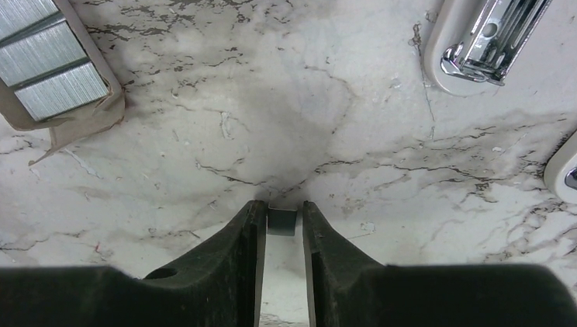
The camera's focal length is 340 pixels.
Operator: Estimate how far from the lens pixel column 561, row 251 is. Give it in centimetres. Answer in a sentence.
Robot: In camera coordinates, pixel column 561, row 251 has a depth of 15.9 cm.
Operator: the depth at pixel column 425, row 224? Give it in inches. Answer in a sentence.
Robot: Measured from the camera, pixel column 425, row 224 is 6.1 in away.
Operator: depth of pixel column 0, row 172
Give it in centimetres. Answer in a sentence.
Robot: From where the picture was taken, pixel column 0, row 172 is about 14.9 cm away.
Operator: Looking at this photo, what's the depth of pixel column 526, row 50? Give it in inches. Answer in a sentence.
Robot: In this image, the depth of pixel column 526, row 50 is roughly 4.5 in.
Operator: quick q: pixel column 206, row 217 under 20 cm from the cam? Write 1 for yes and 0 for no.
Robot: 1
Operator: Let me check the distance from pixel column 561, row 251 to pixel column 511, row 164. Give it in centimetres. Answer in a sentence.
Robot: The vector from pixel column 561, row 251 to pixel column 511, row 164 has a length of 6.3 cm.
